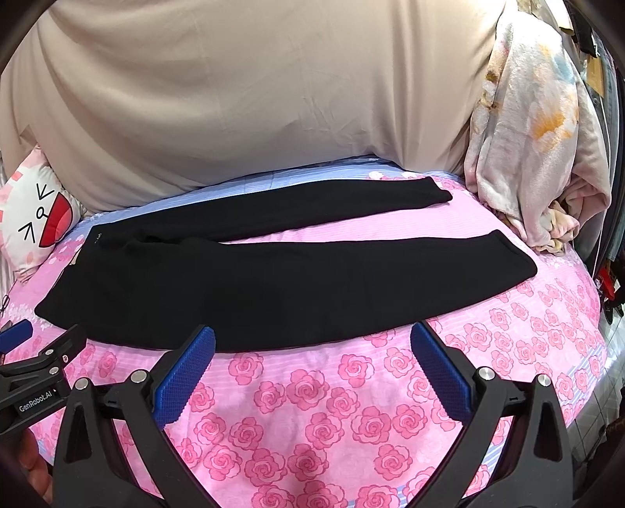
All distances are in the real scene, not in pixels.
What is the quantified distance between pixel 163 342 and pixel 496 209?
2.110ft

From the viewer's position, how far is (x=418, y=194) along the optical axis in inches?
17.95

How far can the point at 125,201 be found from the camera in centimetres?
54.1

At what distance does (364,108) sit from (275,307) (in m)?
0.453

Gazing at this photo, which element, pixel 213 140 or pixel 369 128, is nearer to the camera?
pixel 213 140

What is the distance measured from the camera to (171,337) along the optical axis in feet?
0.738

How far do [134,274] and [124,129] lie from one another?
0.342m

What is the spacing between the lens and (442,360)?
0.077m

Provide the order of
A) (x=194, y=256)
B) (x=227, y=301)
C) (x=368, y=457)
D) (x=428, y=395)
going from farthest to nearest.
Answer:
(x=194, y=256) > (x=227, y=301) > (x=428, y=395) > (x=368, y=457)

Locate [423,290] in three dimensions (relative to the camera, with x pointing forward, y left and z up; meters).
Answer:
(0.260, -0.132, -0.042)

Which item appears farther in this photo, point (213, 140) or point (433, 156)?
point (433, 156)

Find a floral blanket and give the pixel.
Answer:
[535, 136]

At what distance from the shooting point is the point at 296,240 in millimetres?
374

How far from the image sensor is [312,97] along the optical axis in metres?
0.411

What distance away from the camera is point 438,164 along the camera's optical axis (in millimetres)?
546

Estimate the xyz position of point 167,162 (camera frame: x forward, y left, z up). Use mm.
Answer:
(464, 339, 215)

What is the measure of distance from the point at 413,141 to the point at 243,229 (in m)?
0.445

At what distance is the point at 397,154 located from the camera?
542mm
